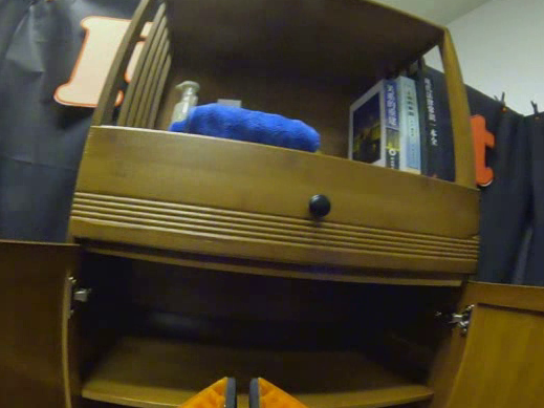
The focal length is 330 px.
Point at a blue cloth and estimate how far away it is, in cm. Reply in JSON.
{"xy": [219, 121], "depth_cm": 39.3}
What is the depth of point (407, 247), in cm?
38.1
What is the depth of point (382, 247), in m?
0.38
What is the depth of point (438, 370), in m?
0.41
